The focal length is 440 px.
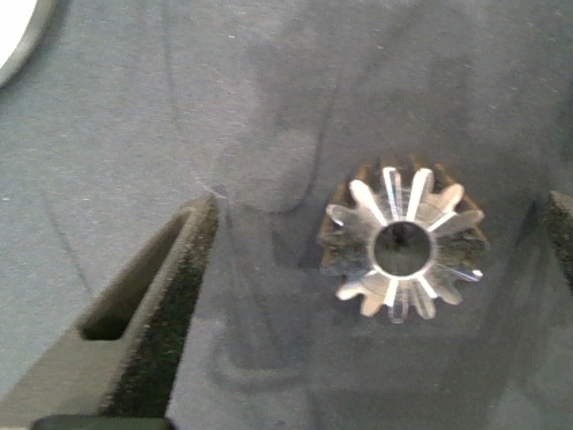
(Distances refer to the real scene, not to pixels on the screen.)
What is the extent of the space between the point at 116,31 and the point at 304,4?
5.2cm

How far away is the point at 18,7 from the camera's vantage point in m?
0.12

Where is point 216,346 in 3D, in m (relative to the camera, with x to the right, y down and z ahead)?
(-0.023, 0.046, 0.154)

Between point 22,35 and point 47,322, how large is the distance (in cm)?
9.4

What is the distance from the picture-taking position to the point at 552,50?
107mm

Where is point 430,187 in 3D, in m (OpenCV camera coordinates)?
(0.035, -0.007, 0.102)

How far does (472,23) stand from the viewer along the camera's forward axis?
0.11 m

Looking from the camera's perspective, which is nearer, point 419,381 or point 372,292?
point 372,292

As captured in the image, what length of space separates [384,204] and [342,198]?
0.02m

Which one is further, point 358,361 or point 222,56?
point 358,361

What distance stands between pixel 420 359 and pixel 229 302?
6.7 centimetres

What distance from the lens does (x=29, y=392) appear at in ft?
0.23

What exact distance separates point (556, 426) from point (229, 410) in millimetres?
118

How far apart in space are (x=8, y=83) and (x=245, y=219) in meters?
0.08

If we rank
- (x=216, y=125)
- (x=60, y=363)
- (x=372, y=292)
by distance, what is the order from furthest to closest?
(x=216, y=125) > (x=372, y=292) > (x=60, y=363)

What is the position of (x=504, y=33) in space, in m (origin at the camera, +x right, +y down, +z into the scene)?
(0.056, -0.047, 0.108)

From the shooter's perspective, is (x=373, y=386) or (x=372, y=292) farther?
(x=373, y=386)

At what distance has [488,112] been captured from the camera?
11.5cm

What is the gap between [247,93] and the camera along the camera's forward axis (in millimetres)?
125

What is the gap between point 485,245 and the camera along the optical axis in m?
0.10

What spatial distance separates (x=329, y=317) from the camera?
0.14 metres

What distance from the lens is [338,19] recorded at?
0.376ft

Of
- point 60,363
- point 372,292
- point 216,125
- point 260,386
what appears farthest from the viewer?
point 260,386
